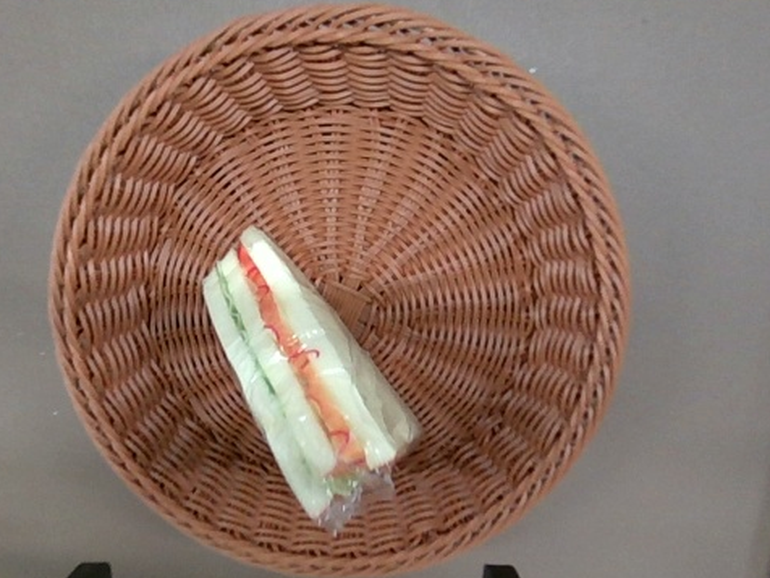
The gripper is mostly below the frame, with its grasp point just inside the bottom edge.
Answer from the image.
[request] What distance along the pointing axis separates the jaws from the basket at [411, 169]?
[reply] 19.3 cm forward.
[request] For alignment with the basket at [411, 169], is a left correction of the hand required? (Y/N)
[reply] N
